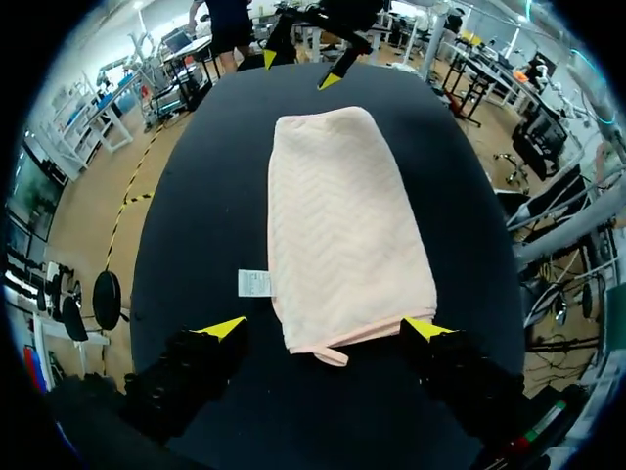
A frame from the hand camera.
<question>The surface at column 438, row 291 and the surface at column 201, row 202: which one is nearer to the camera?</question>
<answer>The surface at column 438, row 291.</answer>
<question>between the surface at column 226, row 223 and the surface at column 236, row 387 which is further from camera</question>
<answer>The surface at column 226, row 223.</answer>
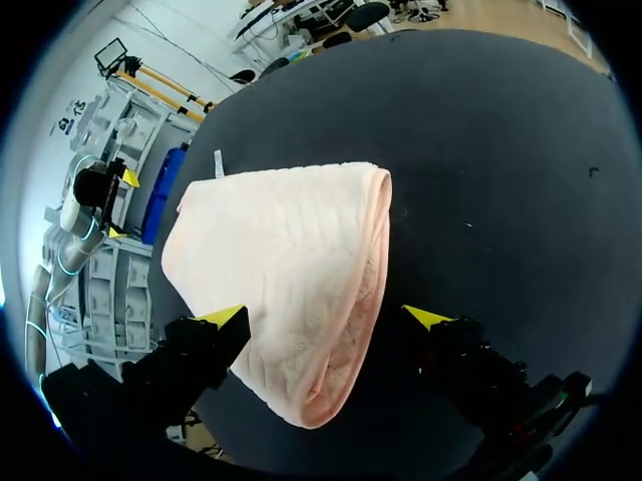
<question>The surface at column 303, row 159 and the surface at column 484, row 259: which one is nearer to the camera?</question>
<answer>The surface at column 484, row 259.</answer>
<question>between the surface at column 305, row 65 and the surface at column 440, row 198 which is further from camera</question>
<answer>The surface at column 305, row 65.</answer>
